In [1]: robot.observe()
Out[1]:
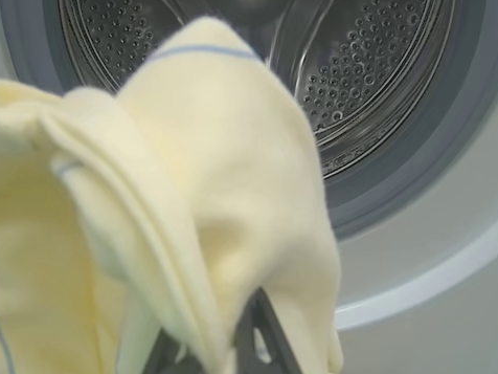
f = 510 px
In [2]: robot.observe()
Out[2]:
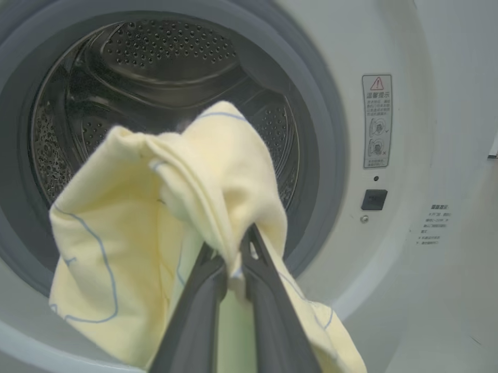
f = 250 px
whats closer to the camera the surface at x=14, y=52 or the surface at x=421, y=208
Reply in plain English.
Looking at the surface at x=14, y=52 and the surface at x=421, y=208, what sits nearer the lens is the surface at x=14, y=52.
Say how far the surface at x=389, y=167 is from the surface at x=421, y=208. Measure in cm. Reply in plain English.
The 3D distance between the surface at x=389, y=167 and the surface at x=421, y=208 comes to 4.9 cm.
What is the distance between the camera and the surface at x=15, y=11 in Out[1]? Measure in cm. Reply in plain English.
The scene depth at the surface at x=15, y=11 in Out[1] is 33.5 cm.
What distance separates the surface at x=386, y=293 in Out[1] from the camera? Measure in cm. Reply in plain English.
From the look of it, the surface at x=386, y=293 in Out[1] is 42.6 cm from the camera.
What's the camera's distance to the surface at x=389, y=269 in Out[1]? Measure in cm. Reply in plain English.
The range from the camera to the surface at x=389, y=269 in Out[1] is 42.1 cm.
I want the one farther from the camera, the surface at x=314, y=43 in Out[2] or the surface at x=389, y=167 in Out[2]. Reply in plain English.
Between the surface at x=314, y=43 in Out[2] and the surface at x=389, y=167 in Out[2], the more distant from the lens is the surface at x=389, y=167 in Out[2].
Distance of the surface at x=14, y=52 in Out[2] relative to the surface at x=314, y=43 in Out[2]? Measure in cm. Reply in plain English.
Straight-line distance, the surface at x=314, y=43 in Out[2] to the surface at x=14, y=52 in Out[2]: 21.6 cm.
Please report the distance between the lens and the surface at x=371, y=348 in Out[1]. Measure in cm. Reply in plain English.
The camera's distance to the surface at x=371, y=348 in Out[1] comes out to 43.7 cm.
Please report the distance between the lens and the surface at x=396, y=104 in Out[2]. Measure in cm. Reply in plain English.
Measured from the camera, the surface at x=396, y=104 in Out[2] is 22.4 cm away.
